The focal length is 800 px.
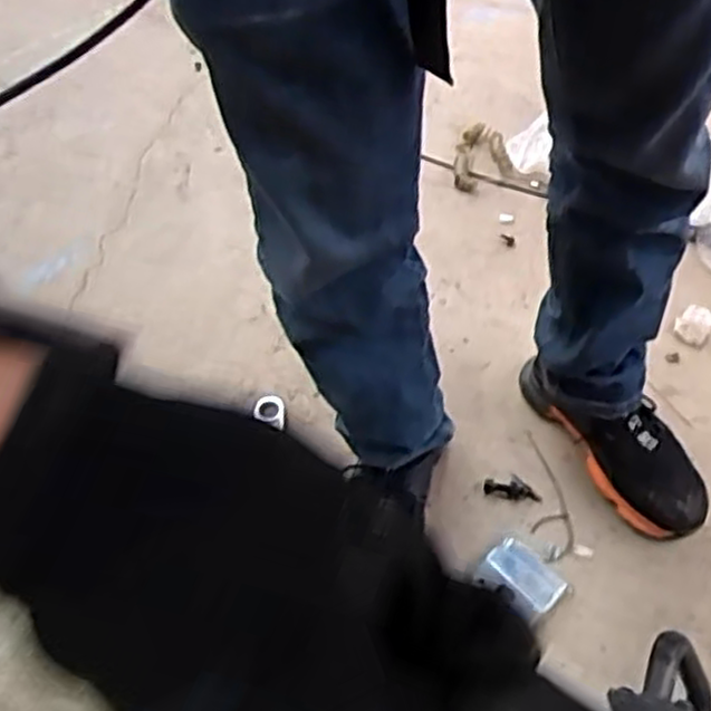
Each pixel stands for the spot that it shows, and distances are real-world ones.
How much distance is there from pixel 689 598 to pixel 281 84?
69.2cm

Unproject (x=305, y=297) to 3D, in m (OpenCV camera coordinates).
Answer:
(-0.036, -0.043, 0.586)

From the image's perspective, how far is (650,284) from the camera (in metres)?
0.76

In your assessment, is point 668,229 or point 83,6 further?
point 83,6

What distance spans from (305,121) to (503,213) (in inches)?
29.38

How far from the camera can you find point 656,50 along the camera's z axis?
52.9 cm

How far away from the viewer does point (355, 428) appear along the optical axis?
0.78 meters

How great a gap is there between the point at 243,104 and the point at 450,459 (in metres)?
0.58

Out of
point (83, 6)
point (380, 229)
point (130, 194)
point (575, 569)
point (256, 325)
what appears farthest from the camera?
point (83, 6)

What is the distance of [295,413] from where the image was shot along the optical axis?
3.347ft

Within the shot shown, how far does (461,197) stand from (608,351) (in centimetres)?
46.5

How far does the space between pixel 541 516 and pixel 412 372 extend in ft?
0.98

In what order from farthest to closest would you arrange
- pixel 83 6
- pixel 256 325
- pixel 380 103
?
pixel 83 6 → pixel 256 325 → pixel 380 103

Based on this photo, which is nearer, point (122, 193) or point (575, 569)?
point (575, 569)

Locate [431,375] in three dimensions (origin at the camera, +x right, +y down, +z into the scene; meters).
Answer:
(0.072, 0.019, 0.758)

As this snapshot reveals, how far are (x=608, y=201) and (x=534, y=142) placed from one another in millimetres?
596

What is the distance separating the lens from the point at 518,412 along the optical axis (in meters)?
0.99

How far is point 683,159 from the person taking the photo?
0.60m

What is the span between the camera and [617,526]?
891 mm

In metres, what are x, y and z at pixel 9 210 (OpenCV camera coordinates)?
(-0.532, -0.224, 1.251)

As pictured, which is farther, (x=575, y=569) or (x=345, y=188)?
(x=575, y=569)

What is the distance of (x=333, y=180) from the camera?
50.7cm

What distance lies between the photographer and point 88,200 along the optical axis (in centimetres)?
129.1
